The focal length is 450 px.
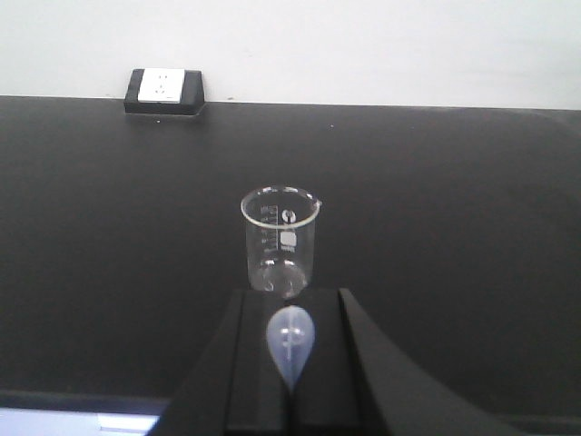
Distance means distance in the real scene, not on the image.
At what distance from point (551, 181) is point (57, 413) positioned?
2.236 feet

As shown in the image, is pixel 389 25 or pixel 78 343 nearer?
pixel 78 343

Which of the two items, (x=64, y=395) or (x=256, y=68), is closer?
(x=64, y=395)

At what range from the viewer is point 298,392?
0.275ft

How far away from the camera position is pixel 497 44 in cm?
88.6

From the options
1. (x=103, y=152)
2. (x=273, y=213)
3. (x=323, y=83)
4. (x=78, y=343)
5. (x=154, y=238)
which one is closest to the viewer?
(x=78, y=343)

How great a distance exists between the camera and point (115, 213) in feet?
1.92

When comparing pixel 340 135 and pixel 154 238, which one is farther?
pixel 340 135

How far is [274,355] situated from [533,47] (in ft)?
3.23

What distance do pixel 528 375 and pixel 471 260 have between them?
15.3cm

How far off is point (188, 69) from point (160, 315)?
25.77 inches

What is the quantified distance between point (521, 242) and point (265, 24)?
24.60 inches

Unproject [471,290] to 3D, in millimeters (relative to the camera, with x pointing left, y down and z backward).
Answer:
(-183, 88, -459)

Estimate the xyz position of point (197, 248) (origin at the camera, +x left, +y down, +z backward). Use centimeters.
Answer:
(10.8, 5.1, -51.7)

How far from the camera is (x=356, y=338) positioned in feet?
0.30

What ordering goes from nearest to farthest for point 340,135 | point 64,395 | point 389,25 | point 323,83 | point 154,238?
point 64,395, point 154,238, point 340,135, point 389,25, point 323,83

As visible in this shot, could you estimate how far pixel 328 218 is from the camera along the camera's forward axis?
575 millimetres

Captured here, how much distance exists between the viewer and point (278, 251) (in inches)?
16.12

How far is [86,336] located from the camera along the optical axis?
406mm

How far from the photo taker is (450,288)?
0.46 metres

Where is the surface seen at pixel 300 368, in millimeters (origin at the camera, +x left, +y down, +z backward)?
(-2, 33, -89)

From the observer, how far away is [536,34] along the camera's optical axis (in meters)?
0.87

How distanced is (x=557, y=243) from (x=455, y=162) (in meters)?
0.23
